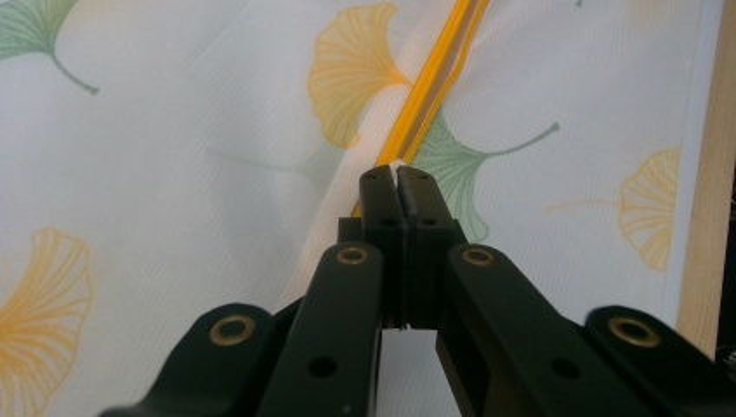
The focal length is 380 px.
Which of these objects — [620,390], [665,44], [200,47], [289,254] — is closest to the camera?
[620,390]

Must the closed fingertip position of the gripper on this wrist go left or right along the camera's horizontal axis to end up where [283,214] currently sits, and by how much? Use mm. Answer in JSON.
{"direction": "left", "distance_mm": 37}

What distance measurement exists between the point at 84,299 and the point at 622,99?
0.670 ft

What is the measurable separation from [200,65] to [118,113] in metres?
0.03

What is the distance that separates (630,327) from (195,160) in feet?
0.41

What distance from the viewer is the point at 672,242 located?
135mm

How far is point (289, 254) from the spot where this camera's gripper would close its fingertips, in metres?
0.04

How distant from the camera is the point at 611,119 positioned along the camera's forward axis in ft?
0.49

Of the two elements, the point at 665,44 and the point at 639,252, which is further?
the point at 665,44

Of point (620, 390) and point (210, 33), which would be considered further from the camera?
point (210, 33)

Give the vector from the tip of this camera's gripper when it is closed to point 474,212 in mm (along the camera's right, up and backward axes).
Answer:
(27, 1, -19)

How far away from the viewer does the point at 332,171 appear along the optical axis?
0.13 metres

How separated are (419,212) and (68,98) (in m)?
0.13

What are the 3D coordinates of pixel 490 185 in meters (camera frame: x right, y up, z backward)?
(0.044, 0.009, -0.135)

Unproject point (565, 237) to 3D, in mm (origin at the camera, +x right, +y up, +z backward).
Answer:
(69, -10, -132)

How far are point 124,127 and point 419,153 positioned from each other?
102 mm

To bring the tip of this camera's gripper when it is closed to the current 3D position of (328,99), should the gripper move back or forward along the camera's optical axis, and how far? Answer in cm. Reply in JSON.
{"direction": "forward", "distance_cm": 2.7}

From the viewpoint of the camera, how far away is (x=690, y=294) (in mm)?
129

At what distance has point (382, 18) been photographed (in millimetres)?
154

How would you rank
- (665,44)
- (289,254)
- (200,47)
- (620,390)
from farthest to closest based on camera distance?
(665,44) → (200,47) → (289,254) → (620,390)

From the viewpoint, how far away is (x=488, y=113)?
145mm

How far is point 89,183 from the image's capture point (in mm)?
119

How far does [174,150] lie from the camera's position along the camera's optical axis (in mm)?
126

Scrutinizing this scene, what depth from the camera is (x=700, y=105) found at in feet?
0.52

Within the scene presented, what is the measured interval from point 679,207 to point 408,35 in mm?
123

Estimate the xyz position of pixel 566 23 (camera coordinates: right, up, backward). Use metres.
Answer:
(0.086, 0.081, -0.163)
